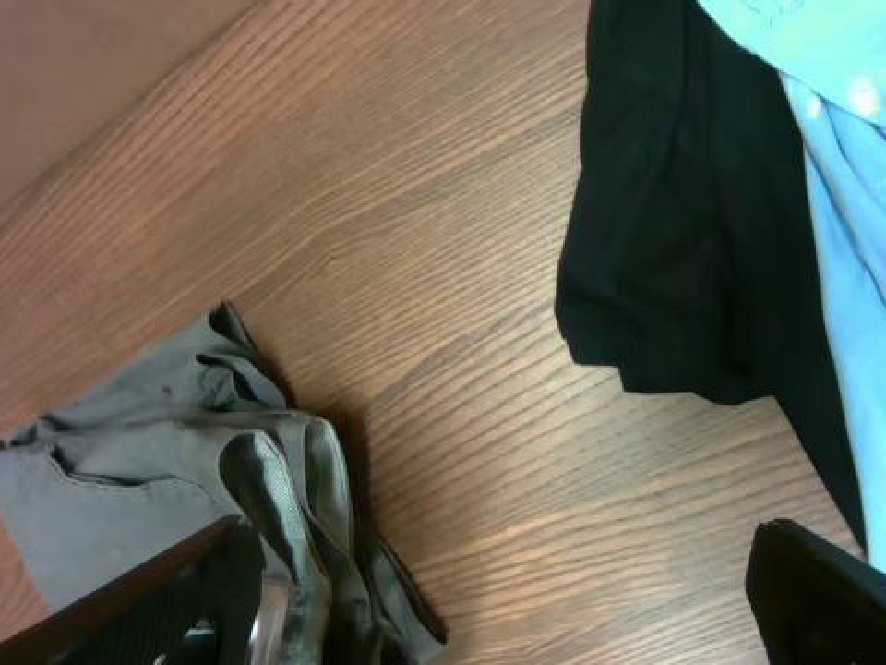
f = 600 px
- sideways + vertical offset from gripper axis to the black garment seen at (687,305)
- right by 0.094 m; down by 0.047 m
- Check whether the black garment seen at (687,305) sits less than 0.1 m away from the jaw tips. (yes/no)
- no
